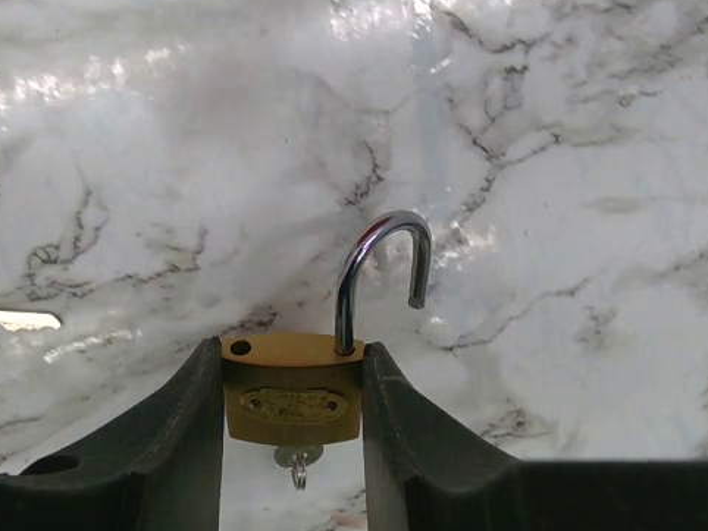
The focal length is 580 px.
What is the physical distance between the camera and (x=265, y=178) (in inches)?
6.26

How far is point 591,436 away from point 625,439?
0.01 m

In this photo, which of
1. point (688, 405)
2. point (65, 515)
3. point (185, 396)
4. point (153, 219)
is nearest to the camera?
point (65, 515)

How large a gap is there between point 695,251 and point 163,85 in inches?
6.89

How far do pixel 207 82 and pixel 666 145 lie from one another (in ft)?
0.46

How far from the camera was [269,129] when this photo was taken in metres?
0.16

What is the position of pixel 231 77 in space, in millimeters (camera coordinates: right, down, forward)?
(-32, -49, 151)

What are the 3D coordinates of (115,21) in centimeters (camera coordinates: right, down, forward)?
(-5.9, -6.1, 14.1)

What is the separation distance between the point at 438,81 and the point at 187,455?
0.12m

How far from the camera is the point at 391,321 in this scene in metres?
0.18

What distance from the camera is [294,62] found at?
0.502ft

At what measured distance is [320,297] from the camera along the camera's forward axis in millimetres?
172

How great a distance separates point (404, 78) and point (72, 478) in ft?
0.43

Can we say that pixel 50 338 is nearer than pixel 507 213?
Yes

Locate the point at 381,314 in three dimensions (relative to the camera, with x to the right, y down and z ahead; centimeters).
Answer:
(0.8, 1.5, 17.7)

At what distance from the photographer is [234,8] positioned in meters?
0.15

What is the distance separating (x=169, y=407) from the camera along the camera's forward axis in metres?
0.10

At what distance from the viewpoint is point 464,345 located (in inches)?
7.35

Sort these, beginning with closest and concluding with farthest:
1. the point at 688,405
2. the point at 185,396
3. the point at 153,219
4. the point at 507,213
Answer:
the point at 185,396 → the point at 153,219 → the point at 507,213 → the point at 688,405

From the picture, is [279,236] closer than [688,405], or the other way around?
[279,236]

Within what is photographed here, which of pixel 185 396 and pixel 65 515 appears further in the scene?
pixel 185 396

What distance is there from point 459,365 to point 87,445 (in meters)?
0.13

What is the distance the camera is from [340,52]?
6.11 inches
